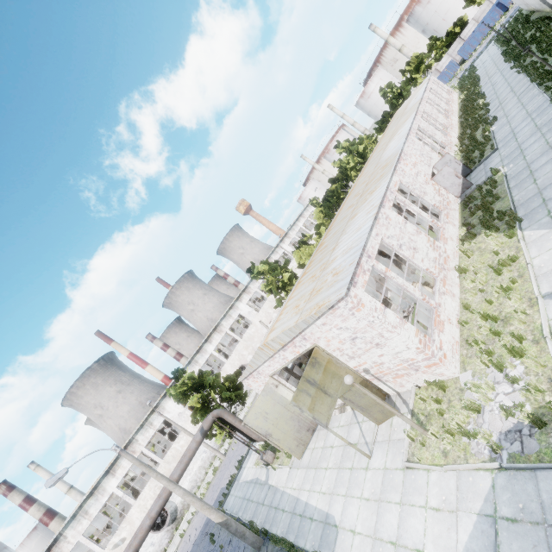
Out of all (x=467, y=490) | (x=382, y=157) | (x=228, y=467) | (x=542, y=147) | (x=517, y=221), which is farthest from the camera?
(x=228, y=467)

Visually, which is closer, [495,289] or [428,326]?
[495,289]

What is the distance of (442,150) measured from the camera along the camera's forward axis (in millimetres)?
23094

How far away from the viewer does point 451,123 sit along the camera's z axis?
29.1 meters

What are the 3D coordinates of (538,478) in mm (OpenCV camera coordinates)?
(5728, 4411, 6020)

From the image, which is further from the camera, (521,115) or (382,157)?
(382,157)

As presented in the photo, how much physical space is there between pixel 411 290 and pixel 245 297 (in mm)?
38430

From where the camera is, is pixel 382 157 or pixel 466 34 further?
pixel 466 34

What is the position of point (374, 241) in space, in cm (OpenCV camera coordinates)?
(428, -151, 1197)

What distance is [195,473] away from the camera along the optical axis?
32438 millimetres

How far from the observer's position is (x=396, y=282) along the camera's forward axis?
11.2 meters

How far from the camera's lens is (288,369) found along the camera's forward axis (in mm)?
20594

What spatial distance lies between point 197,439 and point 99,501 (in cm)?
2084

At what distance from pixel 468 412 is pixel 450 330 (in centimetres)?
317

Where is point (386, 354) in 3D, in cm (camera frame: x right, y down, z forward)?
(424, 302, 1057)

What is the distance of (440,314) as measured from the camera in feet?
36.1

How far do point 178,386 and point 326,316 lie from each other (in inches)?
604

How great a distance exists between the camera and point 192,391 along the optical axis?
2166cm

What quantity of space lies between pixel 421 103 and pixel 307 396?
32091mm

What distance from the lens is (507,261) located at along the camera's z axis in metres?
10.6

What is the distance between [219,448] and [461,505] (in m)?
33.9

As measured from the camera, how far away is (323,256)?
16.0 meters

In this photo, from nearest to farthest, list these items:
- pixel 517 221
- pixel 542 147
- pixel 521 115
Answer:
pixel 517 221 < pixel 542 147 < pixel 521 115
